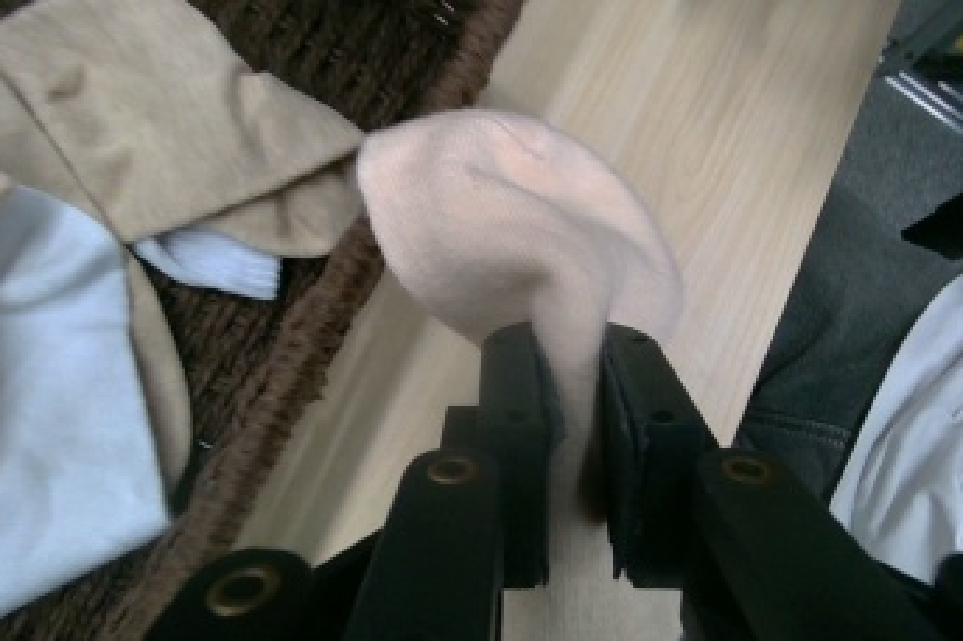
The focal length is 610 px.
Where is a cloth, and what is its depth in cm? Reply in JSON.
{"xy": [46, 426], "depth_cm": 18.5}
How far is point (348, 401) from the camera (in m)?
0.233
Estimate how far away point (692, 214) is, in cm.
28.4
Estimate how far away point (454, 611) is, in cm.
5.1
